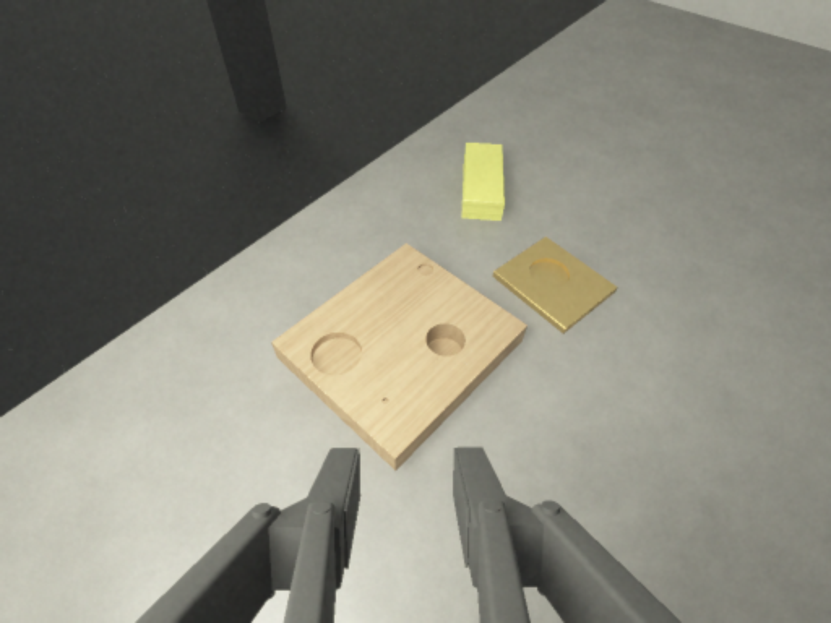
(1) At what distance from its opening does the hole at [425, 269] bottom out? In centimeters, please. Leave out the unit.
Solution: 0.4
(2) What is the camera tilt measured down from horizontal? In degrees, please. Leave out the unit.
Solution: 52
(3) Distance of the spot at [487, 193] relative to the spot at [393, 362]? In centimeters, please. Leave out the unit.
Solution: 24.3
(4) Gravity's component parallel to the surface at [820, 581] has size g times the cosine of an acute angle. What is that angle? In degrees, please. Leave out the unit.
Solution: 90
